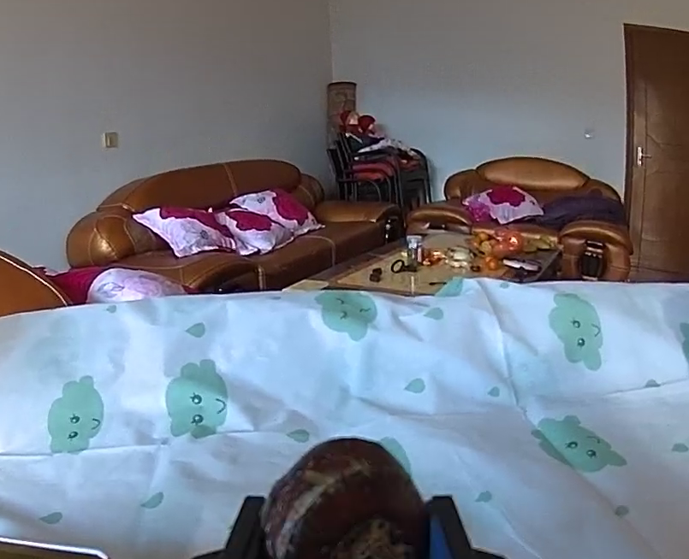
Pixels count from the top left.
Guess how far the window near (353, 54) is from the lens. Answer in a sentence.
I can't find the window in this picture.
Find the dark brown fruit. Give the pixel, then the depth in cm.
(344, 548), 9.0 centimeters
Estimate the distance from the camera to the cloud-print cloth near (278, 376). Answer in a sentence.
The distance between the camera and the cloud-print cloth near (278, 376) comes out to 34.9 centimeters.
